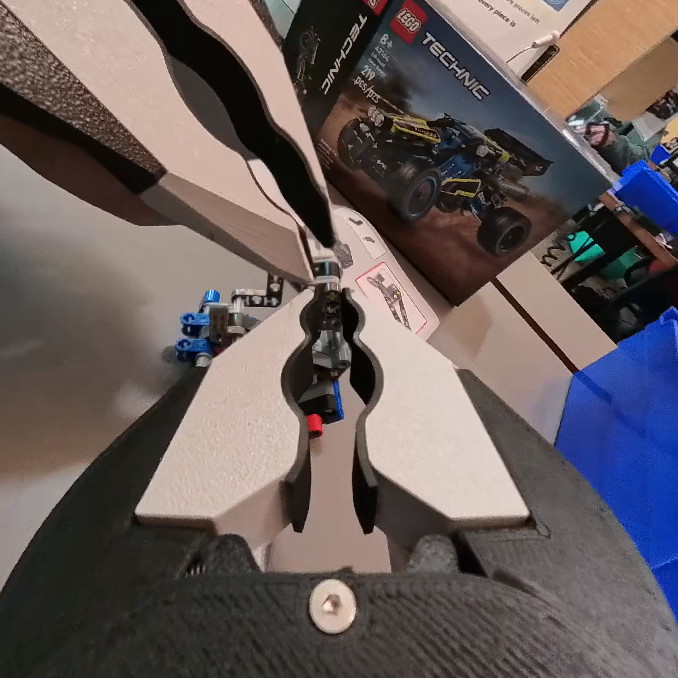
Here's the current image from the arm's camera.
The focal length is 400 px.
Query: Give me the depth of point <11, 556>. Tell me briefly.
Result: Estimated at 123 mm.
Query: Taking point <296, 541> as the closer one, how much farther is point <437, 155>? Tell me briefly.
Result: Point <437, 155> is 125 mm farther back.
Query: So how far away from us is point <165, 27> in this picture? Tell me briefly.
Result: Close to 106 mm.
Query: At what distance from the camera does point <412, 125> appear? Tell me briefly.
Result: The camera is 297 mm from point <412, 125>.
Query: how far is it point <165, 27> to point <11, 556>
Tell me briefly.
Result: ~161 mm
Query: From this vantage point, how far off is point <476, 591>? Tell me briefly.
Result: Point <476, 591> sits about 52 mm away.
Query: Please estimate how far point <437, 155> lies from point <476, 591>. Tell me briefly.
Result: Approximately 306 mm.
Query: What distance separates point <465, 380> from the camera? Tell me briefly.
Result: That's 92 mm.
